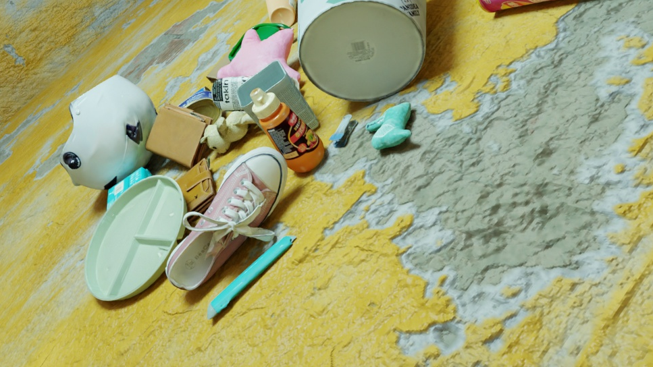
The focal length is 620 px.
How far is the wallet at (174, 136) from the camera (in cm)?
121.4
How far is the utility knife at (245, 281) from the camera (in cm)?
82.0
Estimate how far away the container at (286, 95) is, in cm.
102.1
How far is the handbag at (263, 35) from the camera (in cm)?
134.4
